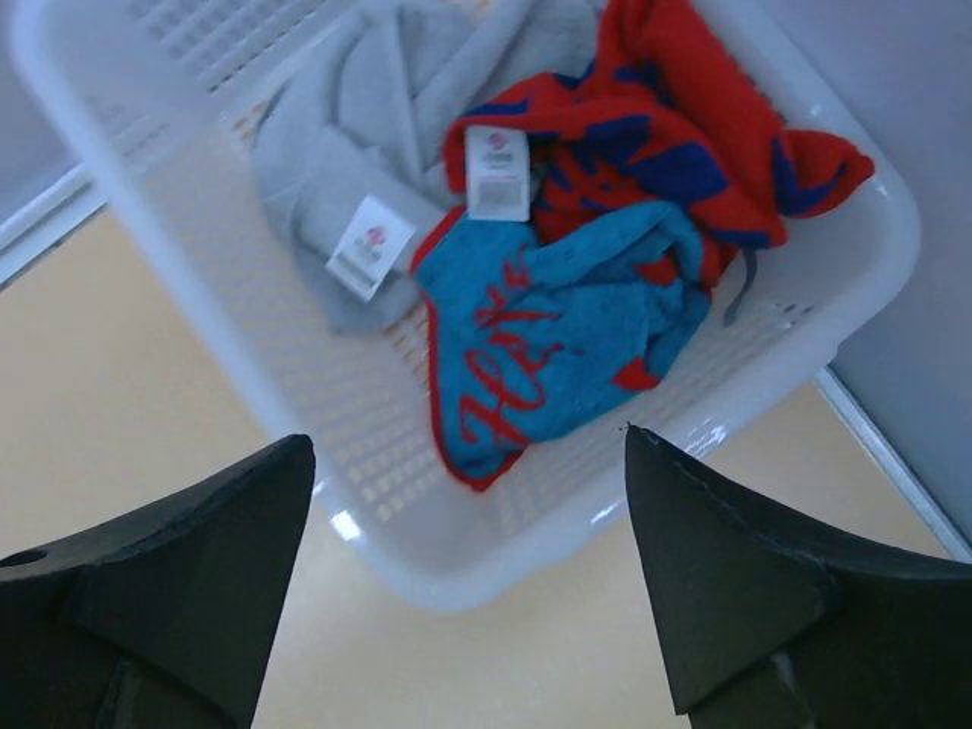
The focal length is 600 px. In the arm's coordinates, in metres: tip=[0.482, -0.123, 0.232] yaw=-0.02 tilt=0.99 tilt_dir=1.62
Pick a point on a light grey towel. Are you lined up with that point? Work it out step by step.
Light grey towel: pixel (381, 108)
Spot straight below the gripper: (512, 442)
Offset right in the picture ≈ -0.064 m
Offset up in the picture ≈ 0.174 m
Picture right, in the arm's axes = (cos(yaw), sin(yaw)) = (cos(-0.02), sin(-0.02)) = (1.000, -0.020)
Picture up, in the arm's axes = (-sin(yaw), cos(yaw)) = (0.020, 1.000)
Move = offset right * picture right + offset up * picture up = -0.064 * (1.000, -0.020) + 0.174 * (0.020, 1.000) = (-0.061, 0.175) m
Goal = tip + move = (0.482, -0.123) + (-0.061, 0.175) = (0.421, 0.052) m
Distance to move = sqrt((-0.061)^2 + 0.175^2) = 0.185 m
Lined up (within 0.02 m)? 0.185 >= 0.02, so no
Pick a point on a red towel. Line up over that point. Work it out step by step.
Red towel: pixel (682, 135)
Spot straight below the gripper: (512, 442)
Offset right in the picture ≈ 0.078 m
Offset up in the picture ≈ 0.130 m
Picture right, in the arm's axes = (cos(yaw), sin(yaw)) = (cos(-0.02), sin(-0.02)) = (1.000, -0.020)
Picture up, in the arm's axes = (-sin(yaw), cos(yaw)) = (0.020, 1.000)
Move = offset right * picture right + offset up * picture up = 0.078 * (1.000, -0.020) + 0.130 * (0.020, 1.000) = (0.081, 0.128) m
Goal = tip + move = (0.482, -0.123) + (0.081, 0.128) = (0.563, 0.005) m
Distance to move = sqrt(0.081^2 + 0.128^2) = 0.151 m
Lined up before moving (within 0.02 m)? 0.151 >= 0.02, so no
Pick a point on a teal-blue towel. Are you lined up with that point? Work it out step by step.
Teal-blue towel: pixel (562, 333)
Spot straight below the gripper: (512, 442)
Offset right in the picture ≈ 0.027 m
Offset up in the picture ≈ 0.056 m
Picture right, in the arm's axes = (cos(yaw), sin(yaw)) = (cos(-0.02), sin(-0.02)) = (1.000, -0.020)
Picture up, in the arm's axes = (-sin(yaw), cos(yaw)) = (0.020, 1.000)
Move = offset right * picture right + offset up * picture up = 0.027 * (1.000, -0.020) + 0.056 * (0.020, 1.000) = (0.028, 0.055) m
Goal = tip + move = (0.482, -0.123) + (0.028, 0.055) = (0.510, -0.068) m
Distance to move = sqrt(0.028^2 + 0.055^2) = 0.062 m
Lined up (within 0.02 m)? 0.062 >= 0.02, so no
